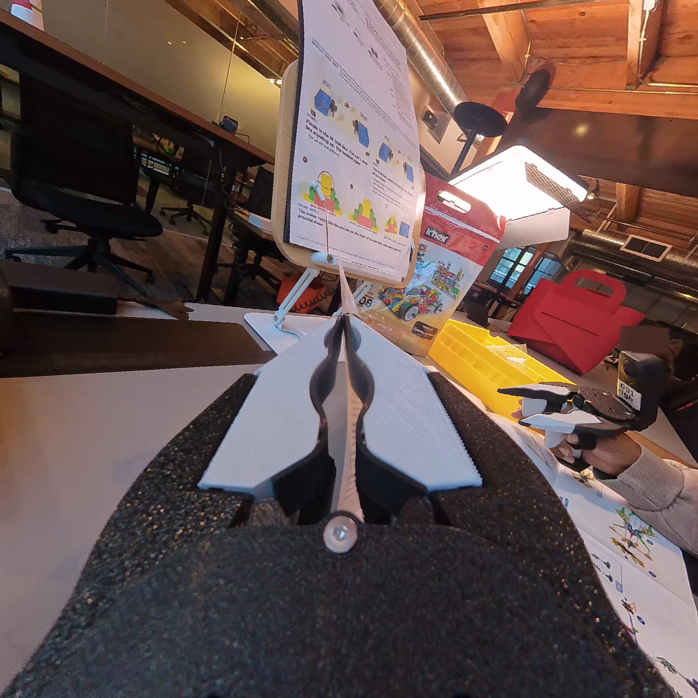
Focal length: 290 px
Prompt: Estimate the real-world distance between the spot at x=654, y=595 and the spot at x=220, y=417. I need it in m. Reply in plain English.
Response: distance from the spot at x=654, y=595 to the spot at x=220, y=417 is roughly 0.505 m

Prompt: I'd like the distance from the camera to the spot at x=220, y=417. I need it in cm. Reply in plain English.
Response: Measured from the camera, the spot at x=220, y=417 is 8.0 cm away.

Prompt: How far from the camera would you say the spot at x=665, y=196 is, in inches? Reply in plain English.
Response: From the viewpoint of this photo, the spot at x=665, y=196 is 192.1 in away.

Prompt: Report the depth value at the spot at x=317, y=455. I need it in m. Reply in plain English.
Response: Measured from the camera, the spot at x=317, y=455 is 0.071 m away.

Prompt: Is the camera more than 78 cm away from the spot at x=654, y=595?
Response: No

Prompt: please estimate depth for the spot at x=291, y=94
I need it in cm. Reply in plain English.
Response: Seen from the camera, the spot at x=291, y=94 lies at a depth of 33.5 cm.

